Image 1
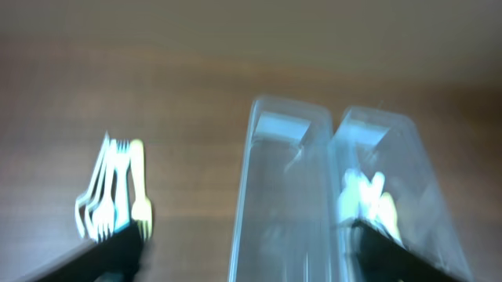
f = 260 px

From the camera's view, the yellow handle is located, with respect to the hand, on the left.
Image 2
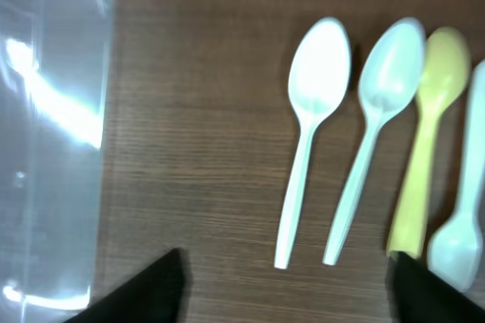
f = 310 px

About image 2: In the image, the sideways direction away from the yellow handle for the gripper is left.
